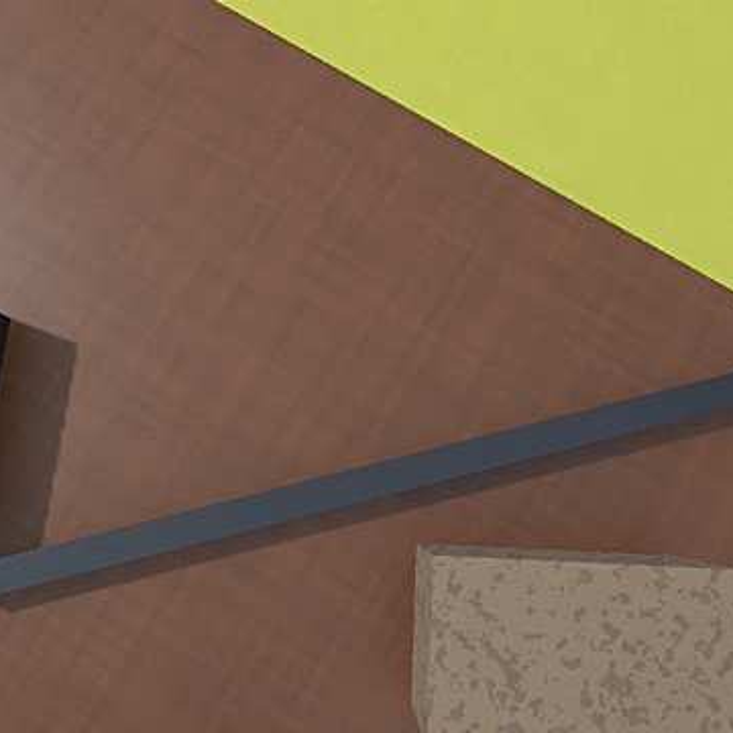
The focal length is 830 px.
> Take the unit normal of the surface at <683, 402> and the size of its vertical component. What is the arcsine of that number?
90°
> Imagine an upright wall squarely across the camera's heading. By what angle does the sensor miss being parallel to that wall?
81°
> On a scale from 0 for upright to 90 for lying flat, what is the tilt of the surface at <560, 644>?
90°
